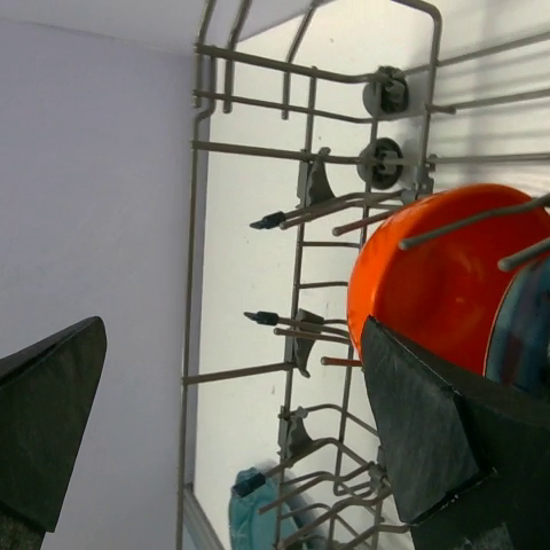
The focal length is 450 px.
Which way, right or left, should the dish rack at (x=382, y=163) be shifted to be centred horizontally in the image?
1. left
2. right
1. left
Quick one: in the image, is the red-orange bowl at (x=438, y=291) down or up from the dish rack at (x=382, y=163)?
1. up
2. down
2. down
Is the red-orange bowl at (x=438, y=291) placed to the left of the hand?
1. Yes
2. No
2. No
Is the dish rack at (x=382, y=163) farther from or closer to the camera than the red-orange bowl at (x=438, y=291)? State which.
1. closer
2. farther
2. farther
